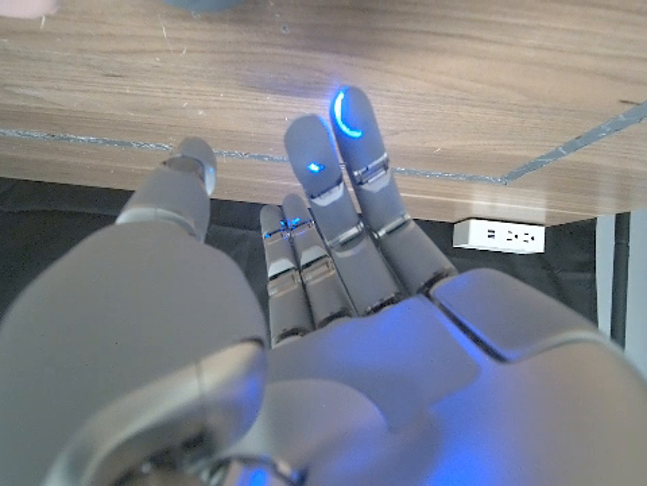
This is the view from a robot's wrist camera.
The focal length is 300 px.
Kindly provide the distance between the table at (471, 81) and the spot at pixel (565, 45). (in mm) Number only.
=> 45
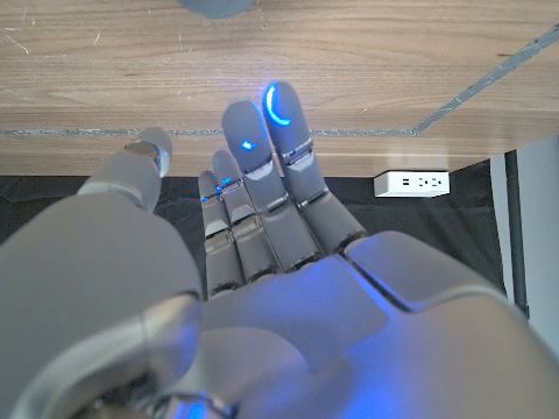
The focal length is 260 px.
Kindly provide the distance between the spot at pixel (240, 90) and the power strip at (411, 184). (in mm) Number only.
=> 472
